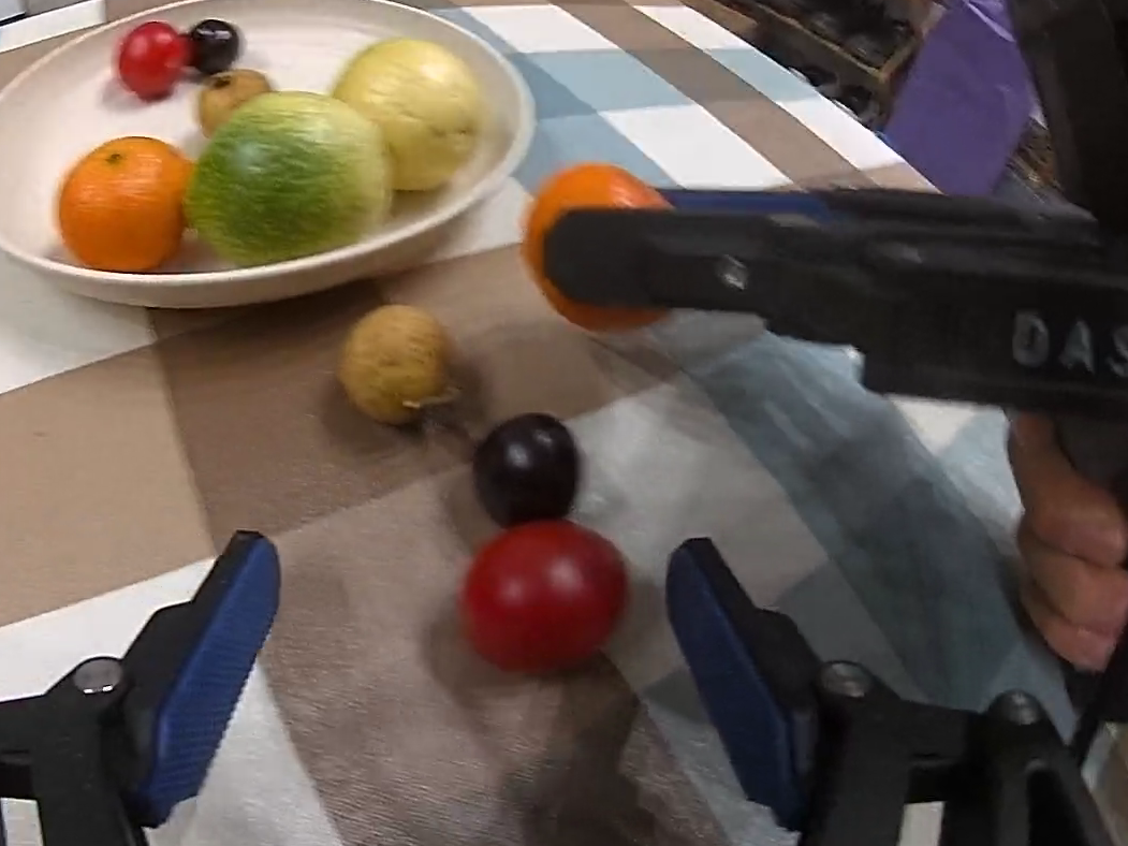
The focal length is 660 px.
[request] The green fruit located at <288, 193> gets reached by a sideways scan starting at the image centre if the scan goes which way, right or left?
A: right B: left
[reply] B
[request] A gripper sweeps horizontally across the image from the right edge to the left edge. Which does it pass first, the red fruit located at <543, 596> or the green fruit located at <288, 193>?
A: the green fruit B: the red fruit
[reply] B
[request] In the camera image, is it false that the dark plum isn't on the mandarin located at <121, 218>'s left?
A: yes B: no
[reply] B
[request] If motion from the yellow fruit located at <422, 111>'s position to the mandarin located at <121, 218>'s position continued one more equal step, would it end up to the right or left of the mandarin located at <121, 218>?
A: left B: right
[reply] A
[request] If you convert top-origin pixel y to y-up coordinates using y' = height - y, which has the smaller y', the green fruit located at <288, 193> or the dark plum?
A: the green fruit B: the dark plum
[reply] B
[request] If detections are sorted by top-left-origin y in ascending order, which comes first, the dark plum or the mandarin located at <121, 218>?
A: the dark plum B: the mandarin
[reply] B
